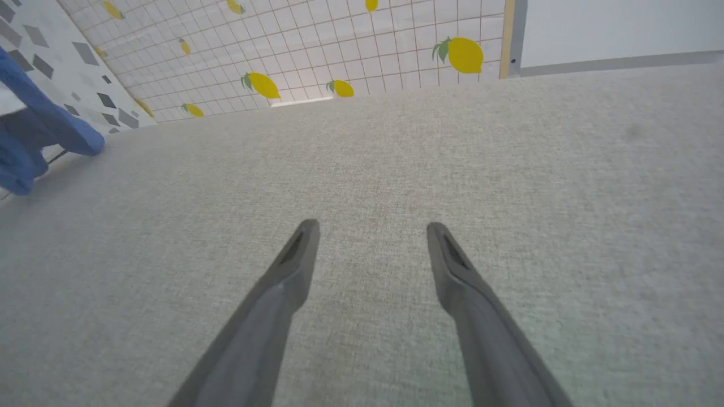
**Tell me how far it is between the point at [456, 357] and the lemon-print screen at [362, 51]. Write numbers in words.**
Seventy-seven centimetres

**Estimate how far from the lens the lemon-print screen at [362, 51] is. Write numbers in words.**
Seventy-three centimetres

**From the camera's point of view, is the point at [401, 359] more than 30 centimetres away? Return a boolean.**
False

**What's the camera's distance to the point at [106, 375]? Write numbers in words.**
Thirteen centimetres

